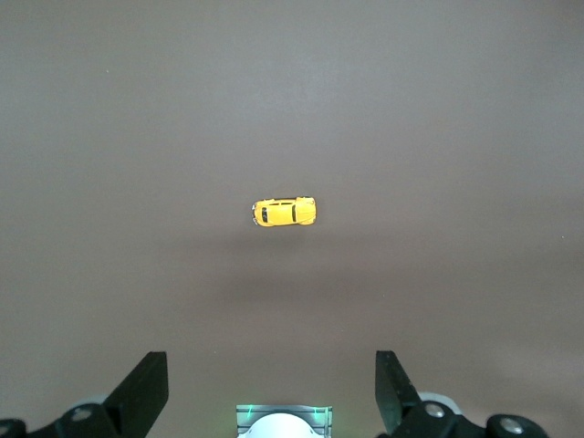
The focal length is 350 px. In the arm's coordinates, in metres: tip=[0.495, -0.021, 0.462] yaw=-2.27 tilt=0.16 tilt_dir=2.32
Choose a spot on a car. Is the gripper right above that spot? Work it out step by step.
Car: pixel (283, 212)
Going straight down, the gripper lands at: (293, 192)
Gap right in the image ≈ -0.017 m
Gap up in the image ≈ -0.028 m
Image right, in the arm's axes = (cos(yaw), sin(yaw)) = (cos(-2.27), sin(-2.27)) = (-0.644, -0.765)
Image up, in the arm's axes = (-sin(yaw), cos(yaw)) = (0.765, -0.644)
Move = gap right · image right + gap up · image up = -0.017 · (-0.644, -0.765) + (-0.028) · (0.765, -0.644) = (-0.010, 0.031) m
New position = tip + move = (0.495, -0.021) + (-0.010, 0.031) = (0.485, 0.010) m
Distance to move = √((-0.010)² + 0.031²) = 0.033 m
Lined up (within 0.02 m)? 0.033 ≥ 0.02, so no
